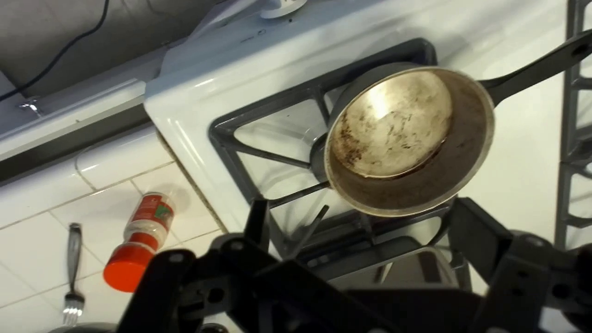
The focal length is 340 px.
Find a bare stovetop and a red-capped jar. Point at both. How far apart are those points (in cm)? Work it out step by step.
Bare stovetop: pixel (523, 152), depth ≈ 45.1 cm
Red-capped jar: pixel (142, 238), depth ≈ 34.9 cm
Difference in the image plane ≈ 46.8 cm
Depth difference = 45.1 − 34.9 = 10.2 cm
Distance = √(difference in the image plane² + depth difference²) = √(46.8² + 10.2²) = 47.9 cm
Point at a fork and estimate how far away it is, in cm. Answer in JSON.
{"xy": [72, 264], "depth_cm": 44.9}
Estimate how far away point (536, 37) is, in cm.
36.8
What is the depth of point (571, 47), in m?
0.30
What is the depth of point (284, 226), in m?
0.48
